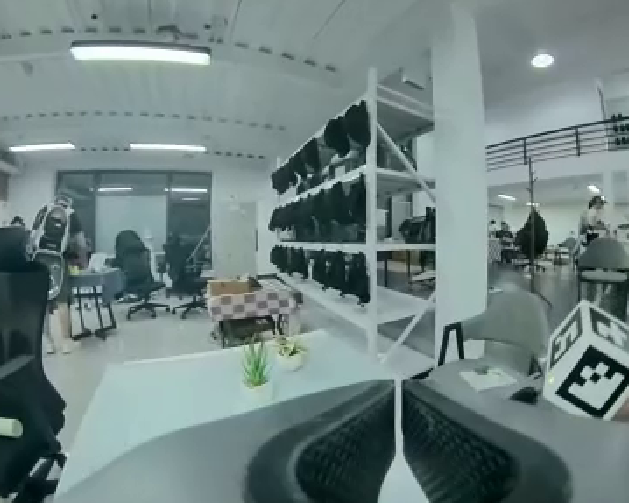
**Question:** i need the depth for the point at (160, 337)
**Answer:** It's 3.052 m away.

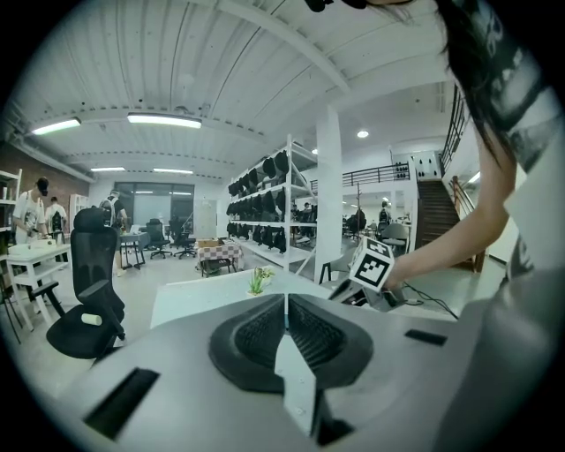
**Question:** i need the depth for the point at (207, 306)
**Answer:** It's 0.389 m away.

